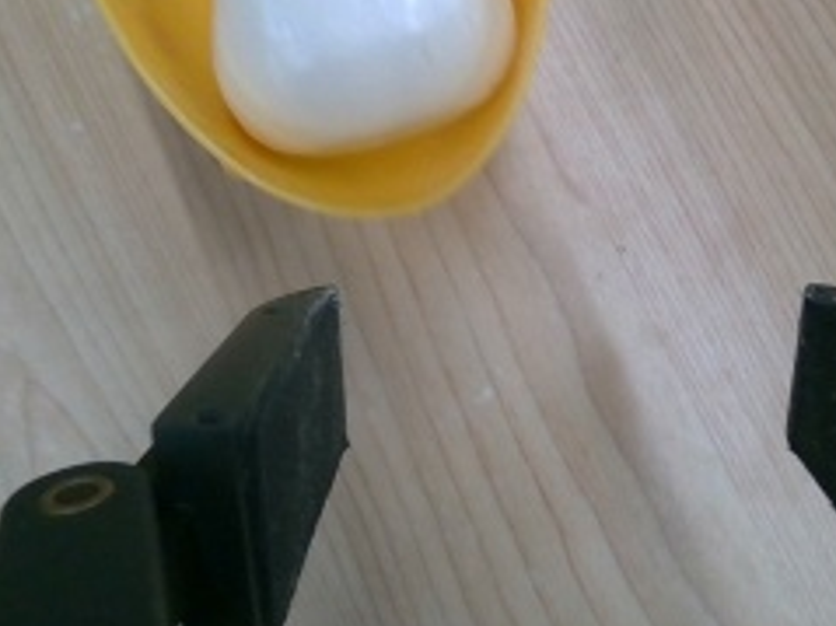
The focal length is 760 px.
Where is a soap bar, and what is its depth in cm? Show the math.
Location: (365, 15)
Edge pixels: (215, 17), (512, 17)
Apparent size = 512 - 215 = 297 px
True size ~ 4.8 cm
Depth = focal length * true size / apparent size = 760 * 4.8 / 297 = 12.3 cm
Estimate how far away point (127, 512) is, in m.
0.06
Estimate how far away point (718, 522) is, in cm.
16.7
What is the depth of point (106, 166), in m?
0.17
